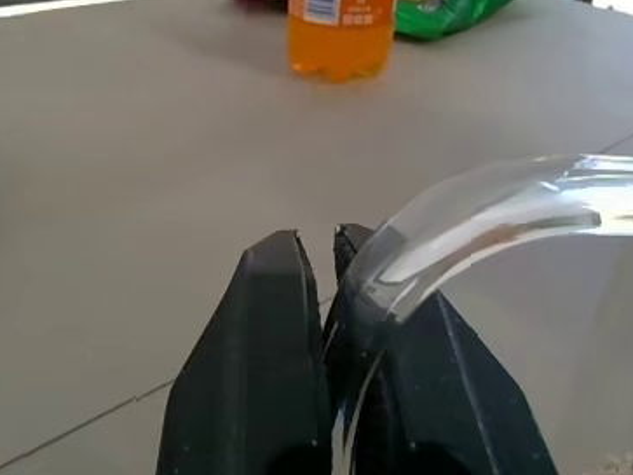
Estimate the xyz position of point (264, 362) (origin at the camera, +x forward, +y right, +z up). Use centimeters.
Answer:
(6.7, -0.5, -1.2)

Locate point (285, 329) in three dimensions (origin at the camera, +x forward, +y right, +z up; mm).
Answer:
(70, -3, -9)

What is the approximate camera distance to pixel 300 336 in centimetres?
7.0

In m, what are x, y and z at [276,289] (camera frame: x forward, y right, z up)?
(0.076, -0.004, -0.006)

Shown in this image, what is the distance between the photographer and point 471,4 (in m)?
0.55

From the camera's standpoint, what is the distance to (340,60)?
1.354ft

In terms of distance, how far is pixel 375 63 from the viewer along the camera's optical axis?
424 mm

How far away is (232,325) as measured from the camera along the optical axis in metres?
0.07

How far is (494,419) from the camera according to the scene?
66 mm

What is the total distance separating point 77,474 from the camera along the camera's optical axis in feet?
0.51

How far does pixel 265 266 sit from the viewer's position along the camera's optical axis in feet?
0.26

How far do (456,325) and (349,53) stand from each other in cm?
35.8

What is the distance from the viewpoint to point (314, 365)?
0.220ft
